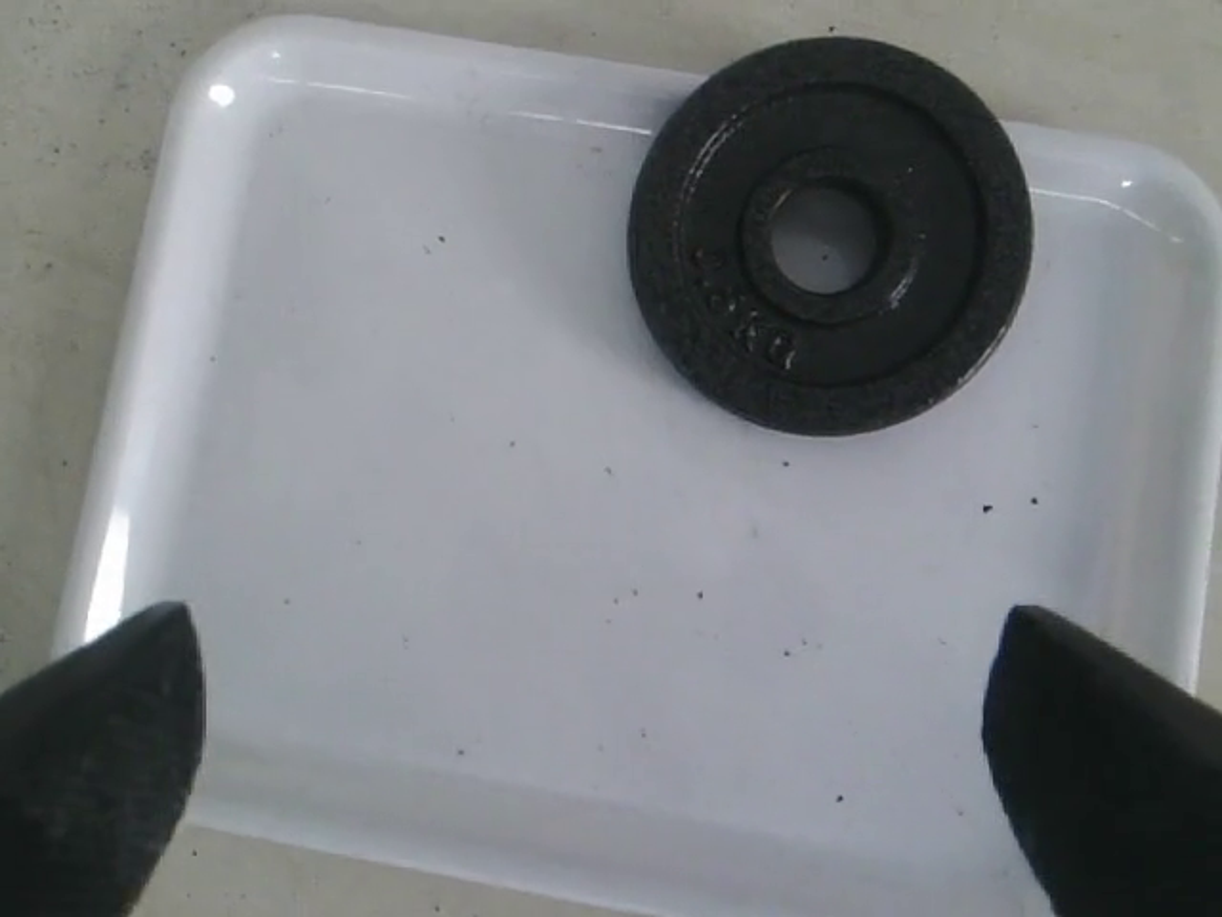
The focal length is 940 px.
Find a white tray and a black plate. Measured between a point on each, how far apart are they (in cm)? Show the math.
White tray: pixel (480, 480), depth ~ 23.0 cm
Black plate: pixel (831, 234), depth ~ 22.0 cm
Gap in the image plane ~ 10.2 cm
Depth gap = 23.0 - 22.0 = 1.0 cm
Distance = sqrt(gap in the image plane**2 + depth gap**2) = sqrt(10.2**2 + 1.0**2) = 10.2 cm
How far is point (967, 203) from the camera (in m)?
0.211
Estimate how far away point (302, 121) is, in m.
0.242
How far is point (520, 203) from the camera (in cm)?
23.8
